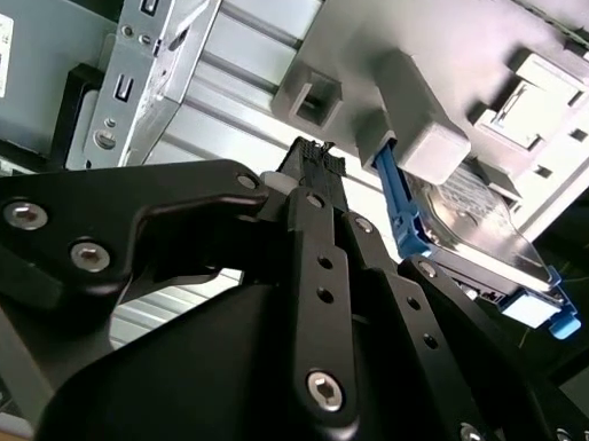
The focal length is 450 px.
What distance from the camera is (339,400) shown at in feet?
0.214

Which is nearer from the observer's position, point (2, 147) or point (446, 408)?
point (446, 408)

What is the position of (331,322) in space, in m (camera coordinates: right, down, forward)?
(0.006, 0.017, 0.079)

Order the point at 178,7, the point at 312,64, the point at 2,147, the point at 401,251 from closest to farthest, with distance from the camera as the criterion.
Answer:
the point at 178,7
the point at 2,147
the point at 401,251
the point at 312,64

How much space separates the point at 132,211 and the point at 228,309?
0.085 ft

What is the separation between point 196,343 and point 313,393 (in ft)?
0.066

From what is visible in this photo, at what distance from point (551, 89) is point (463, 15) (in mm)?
88

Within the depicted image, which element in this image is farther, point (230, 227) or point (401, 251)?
point (401, 251)

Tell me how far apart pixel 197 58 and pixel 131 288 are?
280mm

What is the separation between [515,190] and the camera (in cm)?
35.9

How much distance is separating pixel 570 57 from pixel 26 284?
0.376 m

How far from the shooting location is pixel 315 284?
86 mm

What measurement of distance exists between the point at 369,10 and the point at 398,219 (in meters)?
0.154

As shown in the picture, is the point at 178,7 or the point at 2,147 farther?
the point at 2,147

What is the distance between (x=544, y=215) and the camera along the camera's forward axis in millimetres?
416

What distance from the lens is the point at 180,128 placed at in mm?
375

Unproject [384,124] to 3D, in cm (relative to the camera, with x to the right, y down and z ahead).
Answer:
(6.7, -7.1, 33.4)

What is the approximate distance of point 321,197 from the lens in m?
0.126

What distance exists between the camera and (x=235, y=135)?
0.378 meters

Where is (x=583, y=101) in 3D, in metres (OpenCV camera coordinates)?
(0.221, -0.091, 0.344)

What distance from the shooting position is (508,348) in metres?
0.102

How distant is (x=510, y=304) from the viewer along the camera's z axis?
0.263 meters

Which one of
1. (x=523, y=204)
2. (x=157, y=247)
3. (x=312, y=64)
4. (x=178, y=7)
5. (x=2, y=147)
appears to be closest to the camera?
(x=157, y=247)
